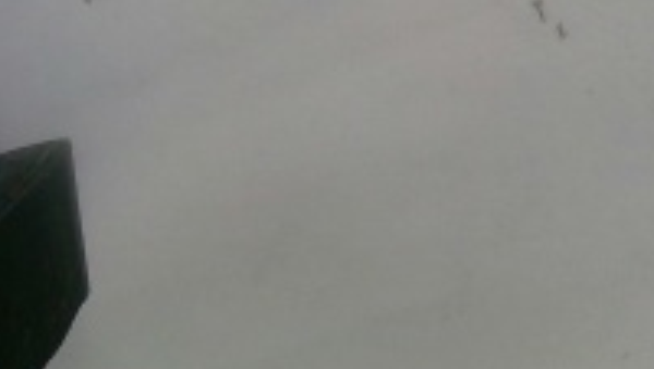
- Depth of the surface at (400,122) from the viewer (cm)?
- 23 centimetres
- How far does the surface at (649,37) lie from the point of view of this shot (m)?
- 0.22 metres
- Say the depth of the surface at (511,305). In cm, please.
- 25 centimetres
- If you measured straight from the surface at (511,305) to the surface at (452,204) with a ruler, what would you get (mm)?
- 41 millimetres
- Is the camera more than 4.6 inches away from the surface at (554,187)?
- Yep
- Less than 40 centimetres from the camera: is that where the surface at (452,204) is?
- Yep
